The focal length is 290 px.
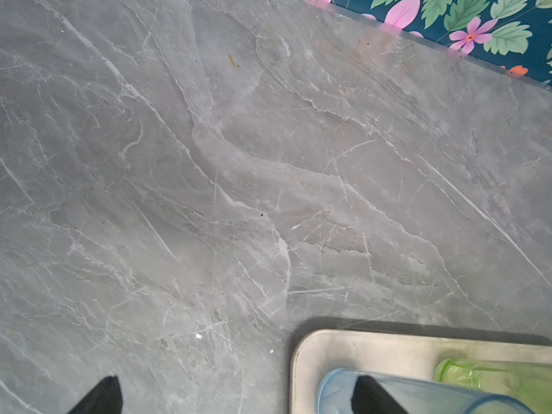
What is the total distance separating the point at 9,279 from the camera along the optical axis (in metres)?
0.203

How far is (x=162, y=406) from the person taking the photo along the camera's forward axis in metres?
0.219

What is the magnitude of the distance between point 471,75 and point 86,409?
1.956ft

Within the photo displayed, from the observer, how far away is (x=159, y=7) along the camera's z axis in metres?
0.325

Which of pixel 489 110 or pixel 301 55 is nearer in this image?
pixel 301 55

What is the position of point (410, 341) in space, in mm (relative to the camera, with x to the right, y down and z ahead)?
(140, 134, 318)

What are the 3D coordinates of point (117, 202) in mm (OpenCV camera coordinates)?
(-146, -4, 250)

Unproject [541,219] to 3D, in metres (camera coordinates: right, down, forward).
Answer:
(0.370, 0.020, 0.460)

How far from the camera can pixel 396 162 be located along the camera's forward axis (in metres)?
0.390

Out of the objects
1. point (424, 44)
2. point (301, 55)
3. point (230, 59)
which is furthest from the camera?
point (424, 44)

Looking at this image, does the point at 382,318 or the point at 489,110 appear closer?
the point at 382,318

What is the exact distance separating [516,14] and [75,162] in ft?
2.012

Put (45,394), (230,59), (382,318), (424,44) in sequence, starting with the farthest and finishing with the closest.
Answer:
(424,44) > (230,59) > (382,318) > (45,394)

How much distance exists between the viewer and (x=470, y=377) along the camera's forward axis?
0.304 metres

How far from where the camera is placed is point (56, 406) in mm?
192

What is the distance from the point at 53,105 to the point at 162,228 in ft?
0.484

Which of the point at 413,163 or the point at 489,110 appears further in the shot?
the point at 489,110

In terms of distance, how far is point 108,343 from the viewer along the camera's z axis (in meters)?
0.217

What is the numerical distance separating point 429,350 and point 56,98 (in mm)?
447

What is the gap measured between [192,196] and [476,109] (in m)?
0.443

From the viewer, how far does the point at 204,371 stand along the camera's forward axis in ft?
0.783

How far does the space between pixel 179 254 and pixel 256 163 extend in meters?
0.121

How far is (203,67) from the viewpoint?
12.78 inches
